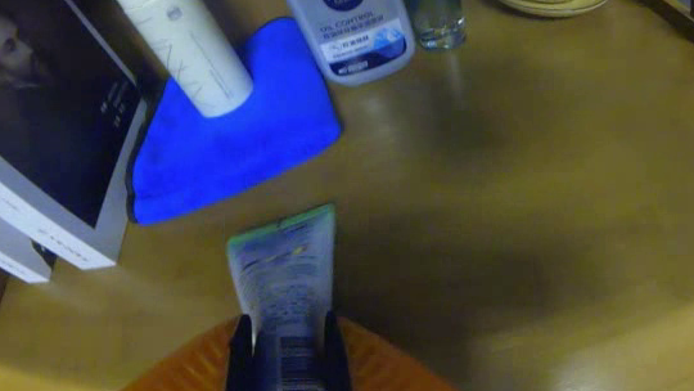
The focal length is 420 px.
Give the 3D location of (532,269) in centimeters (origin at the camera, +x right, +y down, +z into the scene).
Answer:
(7.8, 3.6, 16.2)

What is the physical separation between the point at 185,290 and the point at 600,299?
0.198m

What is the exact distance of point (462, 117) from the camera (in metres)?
0.221

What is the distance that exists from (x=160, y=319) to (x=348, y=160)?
14.3 centimetres

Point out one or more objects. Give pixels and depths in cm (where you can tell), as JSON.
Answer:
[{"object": "tube", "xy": [284, 283]}, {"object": "saucer", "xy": [558, 8], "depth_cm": 22.5}, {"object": "wooden countertop", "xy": [557, 193], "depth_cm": 17.7}]

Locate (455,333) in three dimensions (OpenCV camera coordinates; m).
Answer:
(0.044, 0.063, 0.157)

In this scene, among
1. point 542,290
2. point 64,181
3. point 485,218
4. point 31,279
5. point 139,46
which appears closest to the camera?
point 542,290

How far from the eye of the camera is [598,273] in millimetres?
150

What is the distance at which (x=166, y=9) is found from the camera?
0.200 metres

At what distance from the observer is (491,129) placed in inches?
8.29

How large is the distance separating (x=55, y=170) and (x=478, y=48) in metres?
0.276

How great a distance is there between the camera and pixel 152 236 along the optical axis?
9.35 inches

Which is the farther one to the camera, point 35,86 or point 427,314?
point 35,86

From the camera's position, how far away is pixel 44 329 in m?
0.215

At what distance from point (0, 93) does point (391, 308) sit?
9.27 inches

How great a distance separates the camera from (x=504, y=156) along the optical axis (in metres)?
0.198

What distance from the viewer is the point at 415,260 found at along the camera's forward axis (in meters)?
0.182

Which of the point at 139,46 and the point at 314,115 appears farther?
the point at 139,46
